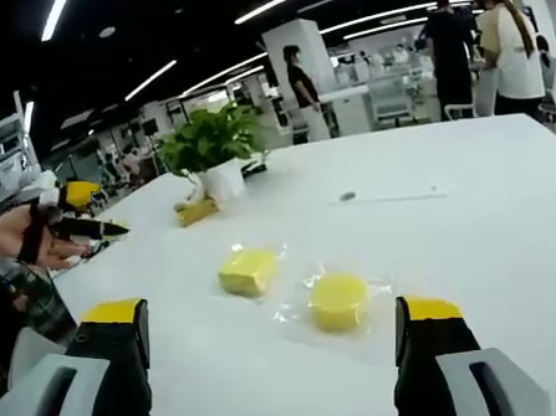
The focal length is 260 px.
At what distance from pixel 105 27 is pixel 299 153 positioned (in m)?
3.326

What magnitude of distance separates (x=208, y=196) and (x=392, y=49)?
6.600m

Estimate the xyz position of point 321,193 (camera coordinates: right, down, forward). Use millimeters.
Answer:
(119, -40, 711)

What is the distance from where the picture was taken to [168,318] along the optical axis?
43.0cm

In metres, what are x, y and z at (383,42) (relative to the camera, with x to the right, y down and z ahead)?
(2.700, -4.081, 5.236)

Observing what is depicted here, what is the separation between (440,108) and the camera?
7.438 feet

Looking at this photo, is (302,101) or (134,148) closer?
(302,101)

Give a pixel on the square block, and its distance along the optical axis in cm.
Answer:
(248, 270), 43.5 cm

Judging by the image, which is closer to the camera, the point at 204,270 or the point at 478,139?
the point at 204,270

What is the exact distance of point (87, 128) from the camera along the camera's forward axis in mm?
4794

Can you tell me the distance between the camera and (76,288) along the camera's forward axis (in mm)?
633

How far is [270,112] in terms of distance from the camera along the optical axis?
18.062ft

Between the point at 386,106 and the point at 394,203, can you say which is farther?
the point at 386,106

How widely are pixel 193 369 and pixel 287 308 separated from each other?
6.74 inches

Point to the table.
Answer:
(519, 216)

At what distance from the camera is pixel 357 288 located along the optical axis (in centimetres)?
32.1

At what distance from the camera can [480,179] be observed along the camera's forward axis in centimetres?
46.8

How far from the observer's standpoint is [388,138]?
0.943 metres

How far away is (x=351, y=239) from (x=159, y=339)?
0.394 metres
